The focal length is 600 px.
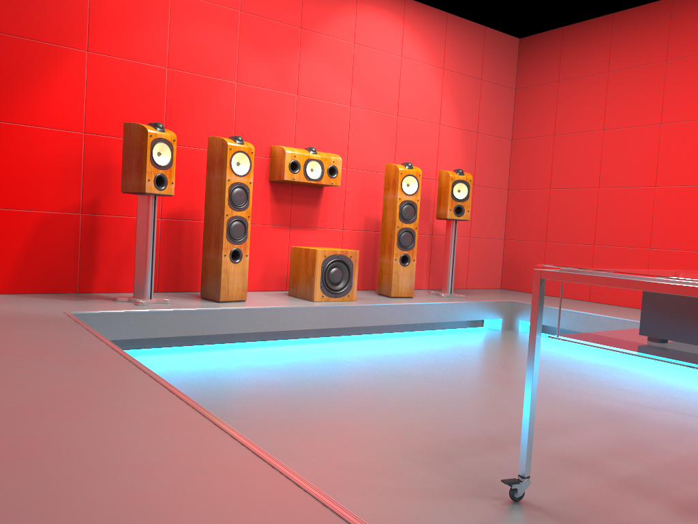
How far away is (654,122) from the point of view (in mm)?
4889

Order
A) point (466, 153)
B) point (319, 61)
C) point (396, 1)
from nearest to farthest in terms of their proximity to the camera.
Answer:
point (319, 61) < point (396, 1) < point (466, 153)

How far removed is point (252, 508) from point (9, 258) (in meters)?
3.13

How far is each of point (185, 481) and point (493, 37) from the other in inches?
219

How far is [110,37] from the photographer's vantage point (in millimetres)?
3794

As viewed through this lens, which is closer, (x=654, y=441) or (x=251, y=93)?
(x=654, y=441)

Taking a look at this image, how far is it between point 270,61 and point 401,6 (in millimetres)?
1395

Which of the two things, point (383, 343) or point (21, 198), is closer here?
point (21, 198)

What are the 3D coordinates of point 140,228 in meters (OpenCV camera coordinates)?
(-1.23, -0.19, 3.56)

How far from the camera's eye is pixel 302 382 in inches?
116

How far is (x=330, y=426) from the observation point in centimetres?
231

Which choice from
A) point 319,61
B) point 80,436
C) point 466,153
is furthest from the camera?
point 466,153

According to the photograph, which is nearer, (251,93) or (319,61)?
(251,93)

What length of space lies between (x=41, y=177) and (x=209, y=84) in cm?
127

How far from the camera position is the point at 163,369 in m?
3.03

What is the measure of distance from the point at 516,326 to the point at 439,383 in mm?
2111

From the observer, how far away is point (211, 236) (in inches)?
151

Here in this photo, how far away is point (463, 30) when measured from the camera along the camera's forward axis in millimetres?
5550

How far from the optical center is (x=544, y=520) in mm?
1641

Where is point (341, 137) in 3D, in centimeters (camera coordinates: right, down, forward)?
(-6, -100, 486)

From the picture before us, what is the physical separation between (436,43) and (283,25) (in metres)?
1.55

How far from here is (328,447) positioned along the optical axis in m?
2.09

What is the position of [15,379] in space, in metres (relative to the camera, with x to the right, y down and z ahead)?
(-0.99, 0.35, 1.80)
